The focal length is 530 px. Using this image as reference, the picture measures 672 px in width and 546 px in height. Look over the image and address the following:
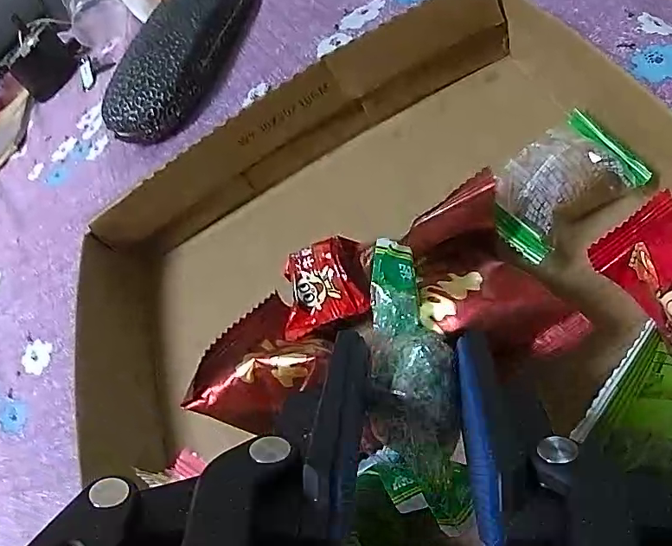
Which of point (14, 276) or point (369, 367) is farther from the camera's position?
point (14, 276)

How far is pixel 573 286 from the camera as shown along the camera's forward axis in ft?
0.49

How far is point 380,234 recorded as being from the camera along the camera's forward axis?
191 mm

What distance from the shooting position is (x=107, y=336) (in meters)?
0.20

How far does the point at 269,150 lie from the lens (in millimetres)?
215

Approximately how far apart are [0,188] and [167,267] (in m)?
0.28

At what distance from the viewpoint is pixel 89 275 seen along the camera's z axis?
0.21 metres

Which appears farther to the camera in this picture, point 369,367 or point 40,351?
point 40,351

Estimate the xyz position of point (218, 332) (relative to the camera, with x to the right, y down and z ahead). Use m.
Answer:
(-0.046, 0.024, 0.205)

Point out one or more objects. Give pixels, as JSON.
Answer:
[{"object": "small green-wrapped clear candy", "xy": [409, 365]}, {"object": "clear cup", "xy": [89, 2]}, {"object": "clear green-ended candy", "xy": [552, 175]}, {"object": "black glasses case", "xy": [184, 49]}]

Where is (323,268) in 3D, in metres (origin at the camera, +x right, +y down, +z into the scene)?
(-0.004, -0.001, 0.172)

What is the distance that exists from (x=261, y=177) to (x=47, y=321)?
153 mm

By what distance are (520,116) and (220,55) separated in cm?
19.2

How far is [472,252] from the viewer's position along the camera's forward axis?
0.14 metres

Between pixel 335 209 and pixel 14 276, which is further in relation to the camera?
pixel 14 276

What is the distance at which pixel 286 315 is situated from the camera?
17.2 cm

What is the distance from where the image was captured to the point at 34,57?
41.6 centimetres

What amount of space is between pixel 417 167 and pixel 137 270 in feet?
0.45
